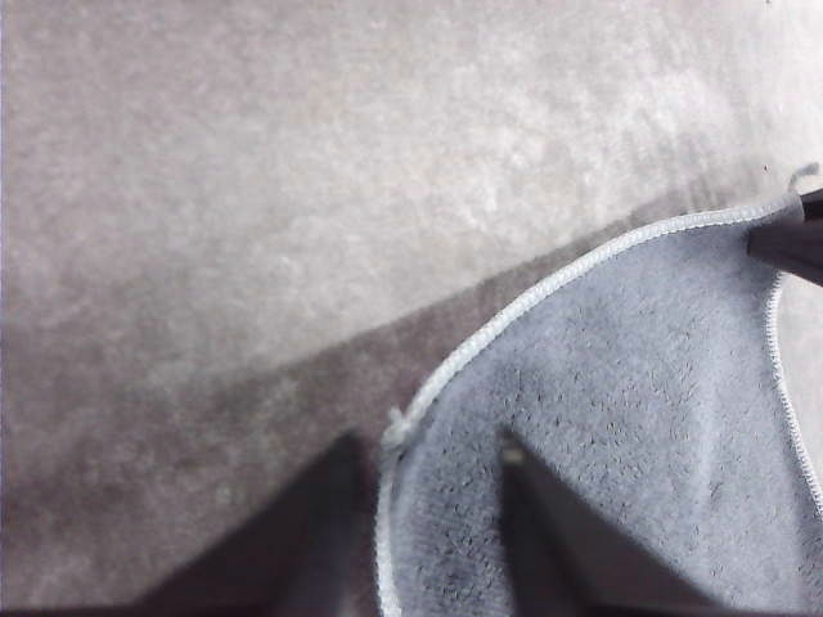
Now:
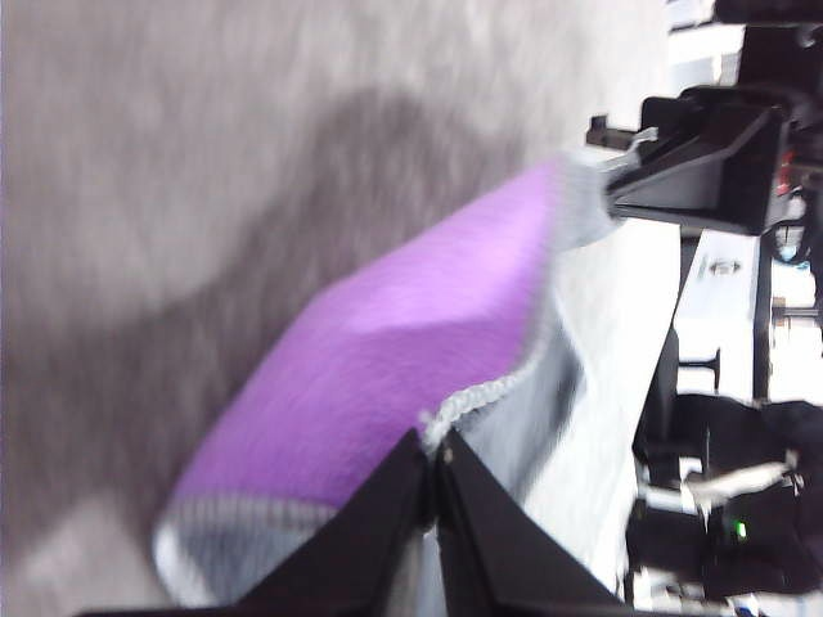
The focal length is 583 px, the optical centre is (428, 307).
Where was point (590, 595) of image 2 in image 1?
on the gripper
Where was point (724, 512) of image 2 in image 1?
out of view
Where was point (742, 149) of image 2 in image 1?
out of view
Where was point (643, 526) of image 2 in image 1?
out of view
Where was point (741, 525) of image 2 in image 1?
out of view
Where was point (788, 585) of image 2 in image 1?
out of view
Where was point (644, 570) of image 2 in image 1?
out of view
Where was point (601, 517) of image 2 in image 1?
out of view
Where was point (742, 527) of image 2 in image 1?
out of view
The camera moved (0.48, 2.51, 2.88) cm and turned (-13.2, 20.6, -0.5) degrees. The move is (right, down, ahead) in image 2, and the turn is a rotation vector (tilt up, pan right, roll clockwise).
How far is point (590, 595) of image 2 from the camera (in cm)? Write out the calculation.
In image 1: it moves with the camera, so can't triangulate
Estimated depth ~ 7.0 cm
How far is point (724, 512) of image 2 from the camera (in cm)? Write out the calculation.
In image 1: out of view, so can't triangulate
Estimated depth ~ 50.4 cm
